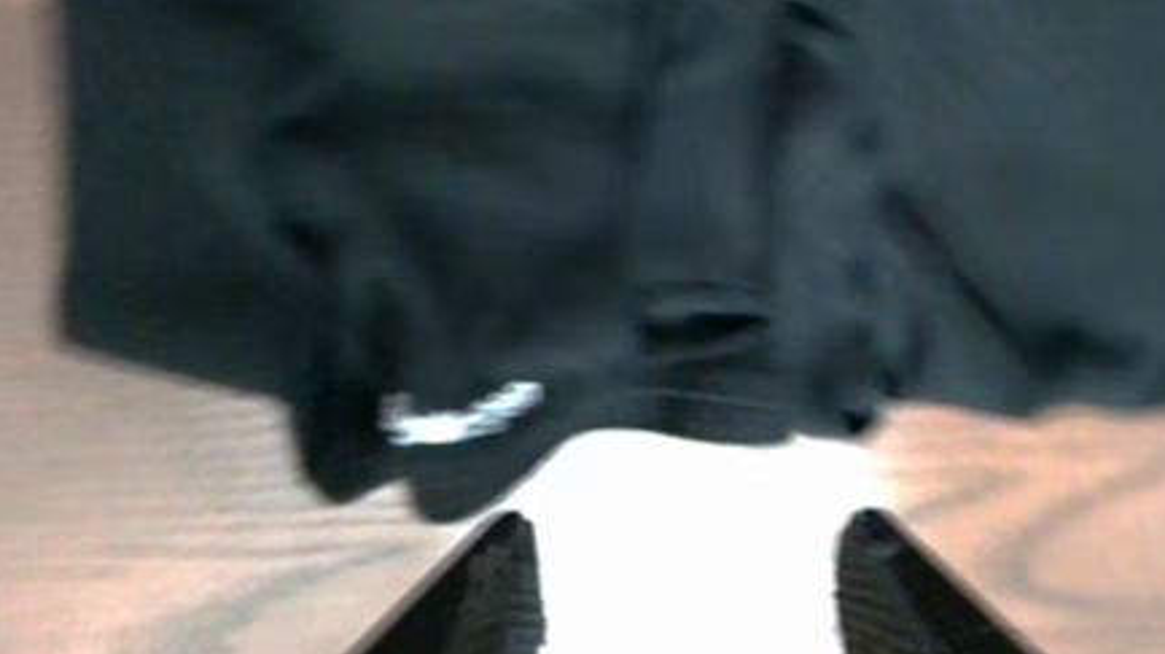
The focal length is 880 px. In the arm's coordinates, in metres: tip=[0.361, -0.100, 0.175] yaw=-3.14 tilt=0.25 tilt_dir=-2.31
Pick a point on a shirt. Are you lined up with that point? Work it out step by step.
Shirt: pixel (711, 138)
Going straight down, the gripper lands at: (587, 198)
Gap right in the image ~ 0.037 m
Gap up in the image ~ 0.018 m
Image right, in the arm's axes = (cos(yaw), sin(yaw)) = (cos(-3.14), sin(-3.14)) = (-1.000, -0.002)
Image up, in the arm's axes = (-sin(yaw), cos(yaw)) = (0.002, -1.000)
Move = gap right * image right + gap up * image up = 0.037 * (-1.000, -0.002) + 0.018 * (0.002, -1.000) = (-0.037, -0.018) m
Target = tip + move = (0.361, -0.100) + (-0.037, -0.018) = (0.324, -0.118) m
Length of the move = sqrt((-0.037)**2 + (-0.018)**2) = 0.041 m
Lined up (within 0.02 m)? 0.041 >= 0.02, so no
